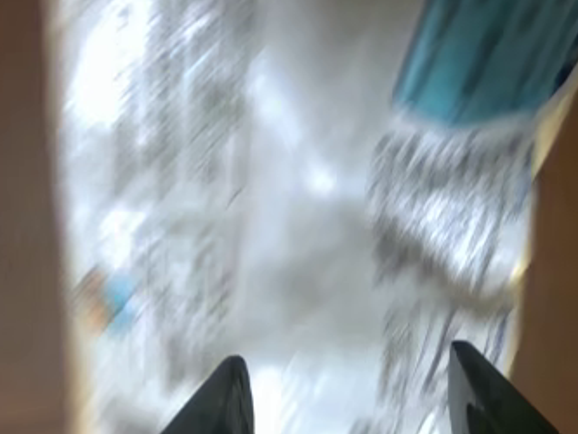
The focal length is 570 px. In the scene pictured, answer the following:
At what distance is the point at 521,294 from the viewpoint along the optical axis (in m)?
0.17

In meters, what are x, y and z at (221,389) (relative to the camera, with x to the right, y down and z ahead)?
(-0.009, 0.024, 0.080)

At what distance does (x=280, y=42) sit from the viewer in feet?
0.46

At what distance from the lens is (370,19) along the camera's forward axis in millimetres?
133

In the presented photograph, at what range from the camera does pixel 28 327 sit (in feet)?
0.63

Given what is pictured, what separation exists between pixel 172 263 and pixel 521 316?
107 millimetres

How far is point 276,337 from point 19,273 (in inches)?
3.22

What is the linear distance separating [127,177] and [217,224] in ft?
0.09

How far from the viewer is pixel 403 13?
131 mm

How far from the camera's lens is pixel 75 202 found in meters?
0.17

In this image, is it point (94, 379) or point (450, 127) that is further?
point (94, 379)

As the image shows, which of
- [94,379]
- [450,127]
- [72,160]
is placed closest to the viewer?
[450,127]

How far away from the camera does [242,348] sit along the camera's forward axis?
6.99 inches

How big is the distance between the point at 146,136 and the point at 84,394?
0.332 ft

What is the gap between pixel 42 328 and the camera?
190mm

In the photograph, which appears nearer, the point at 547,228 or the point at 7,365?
the point at 547,228

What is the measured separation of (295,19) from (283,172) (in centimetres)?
4.1

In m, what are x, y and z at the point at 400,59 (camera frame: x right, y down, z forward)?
(0.028, -0.039, 0.136)

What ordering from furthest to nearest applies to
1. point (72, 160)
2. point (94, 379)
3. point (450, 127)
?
point (94, 379) > point (72, 160) > point (450, 127)

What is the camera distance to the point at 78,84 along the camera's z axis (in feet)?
0.49

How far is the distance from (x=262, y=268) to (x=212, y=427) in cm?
9.7

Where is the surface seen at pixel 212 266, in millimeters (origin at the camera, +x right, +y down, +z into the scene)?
(-22, 14, 169)

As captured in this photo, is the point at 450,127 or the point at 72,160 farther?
the point at 72,160
